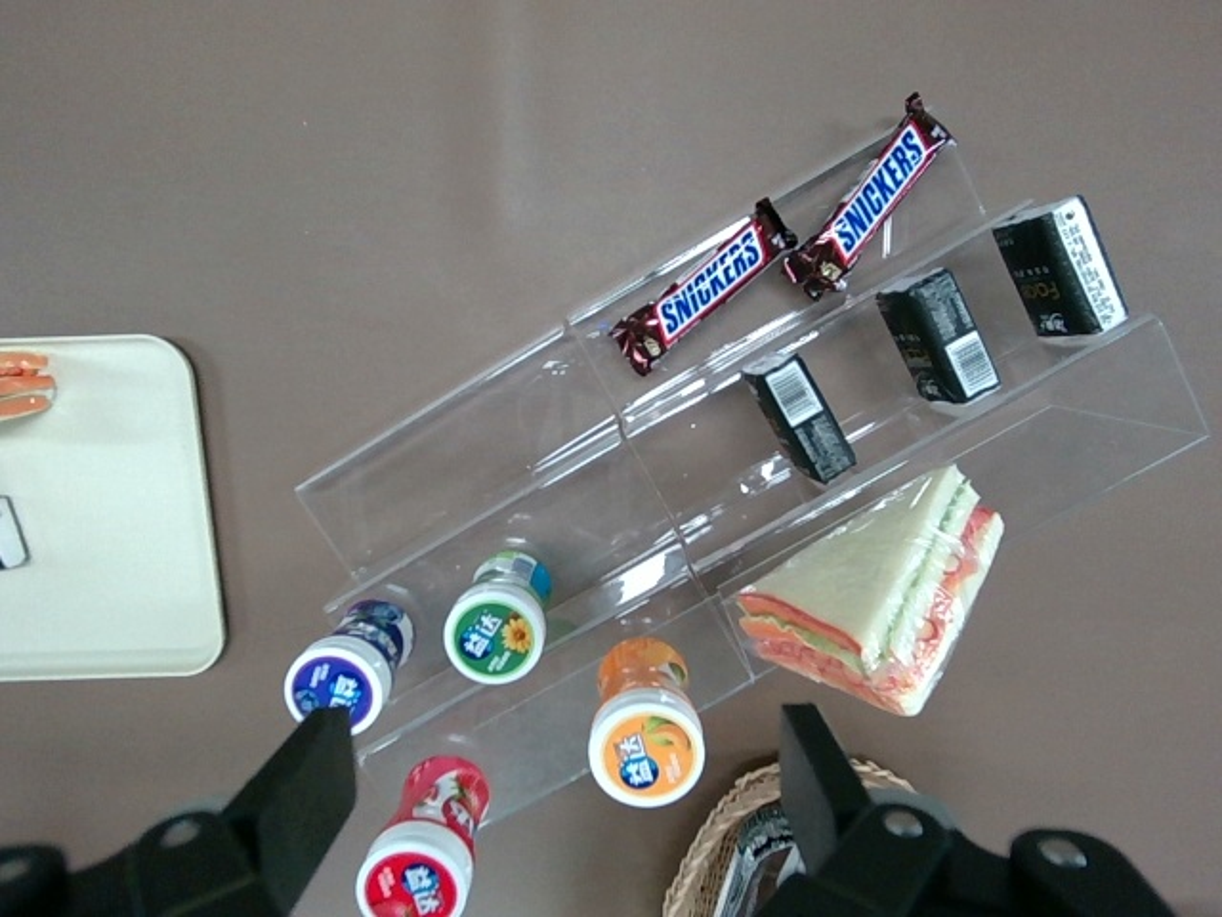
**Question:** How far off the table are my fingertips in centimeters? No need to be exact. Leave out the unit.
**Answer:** 41

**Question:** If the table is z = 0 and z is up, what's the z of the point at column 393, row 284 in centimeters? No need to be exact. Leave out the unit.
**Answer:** 0

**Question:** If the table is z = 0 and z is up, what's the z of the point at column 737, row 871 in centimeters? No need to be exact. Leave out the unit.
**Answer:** 6

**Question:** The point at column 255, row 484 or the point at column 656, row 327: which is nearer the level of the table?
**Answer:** point at column 255, row 484

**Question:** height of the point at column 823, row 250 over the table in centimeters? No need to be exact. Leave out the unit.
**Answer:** 4

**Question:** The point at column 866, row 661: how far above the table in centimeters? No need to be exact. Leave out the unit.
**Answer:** 25

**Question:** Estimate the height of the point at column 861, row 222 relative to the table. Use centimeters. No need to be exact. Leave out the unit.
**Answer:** 4

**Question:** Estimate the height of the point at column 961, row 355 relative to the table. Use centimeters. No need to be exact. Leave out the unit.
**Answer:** 13

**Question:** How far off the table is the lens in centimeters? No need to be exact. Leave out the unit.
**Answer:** 55

